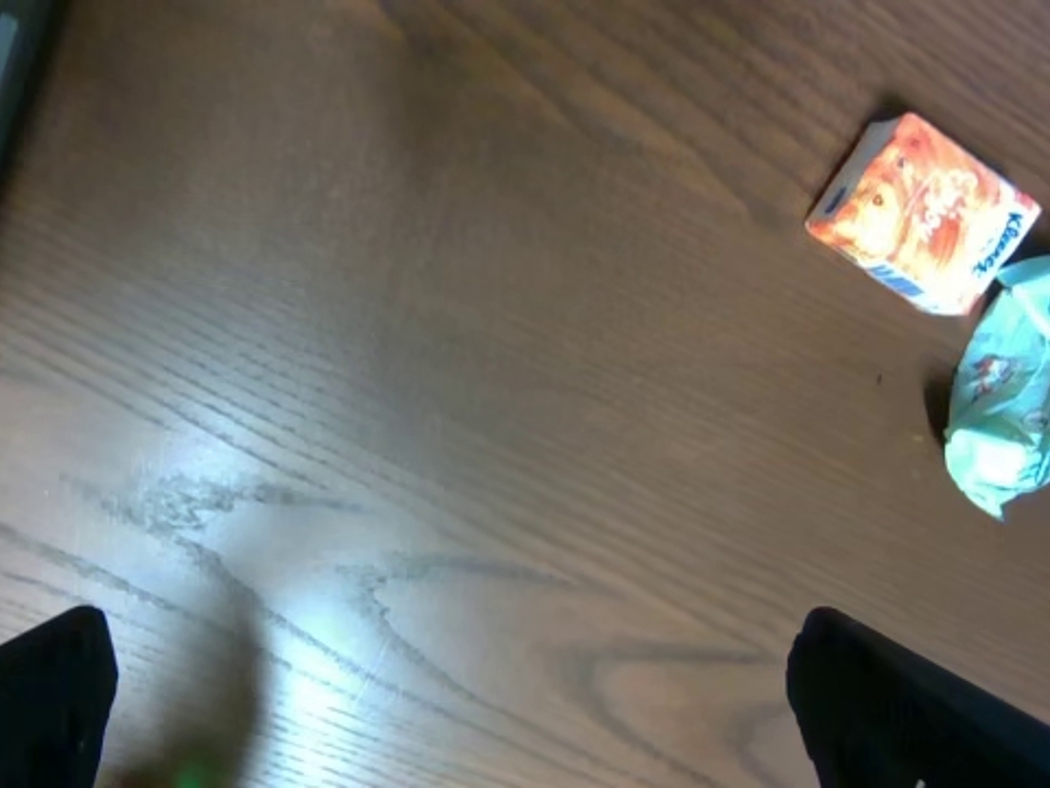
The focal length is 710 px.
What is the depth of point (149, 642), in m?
0.312
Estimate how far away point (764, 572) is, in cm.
34.2
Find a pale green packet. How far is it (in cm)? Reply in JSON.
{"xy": [1048, 335], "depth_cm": 30.4}
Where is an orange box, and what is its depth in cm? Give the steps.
Pixel: (922, 215)
Edge pixels: (846, 162), (998, 267)
Apparent span = sqrt((998 - 846)^2 + (267 - 162)^2) = 185 px
Physical span: about 7.4 cm
Depth = focal length * physical span / apparent span = 710 * 7.4 / 185 = 28.4 cm
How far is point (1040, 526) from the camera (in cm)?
35.6
